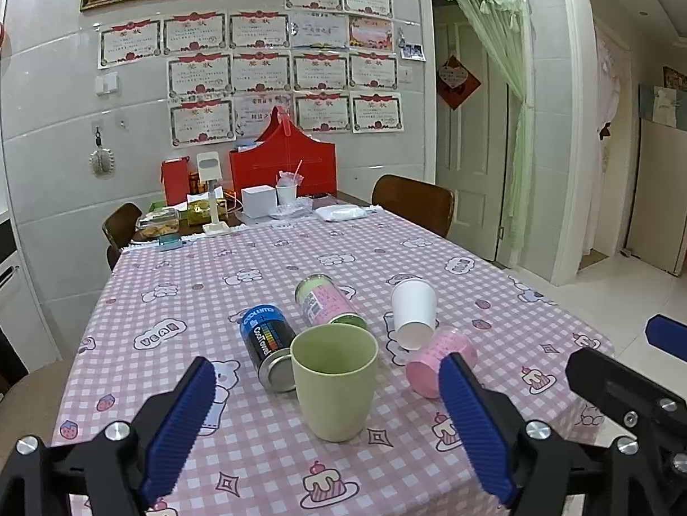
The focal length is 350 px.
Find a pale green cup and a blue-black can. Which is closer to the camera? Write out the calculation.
Pale green cup: pixel (333, 357), depth ≈ 34.9 cm
Blue-black can: pixel (267, 334), depth ≈ 39.6 cm
Depths: 34.9 < 39.6
Answer: pale green cup
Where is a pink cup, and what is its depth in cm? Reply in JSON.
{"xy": [423, 365], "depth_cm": 35.6}
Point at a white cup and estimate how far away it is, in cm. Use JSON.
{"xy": [414, 299], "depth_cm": 46.8}
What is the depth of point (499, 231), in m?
2.382
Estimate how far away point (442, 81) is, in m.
2.259
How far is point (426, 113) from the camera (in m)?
1.656
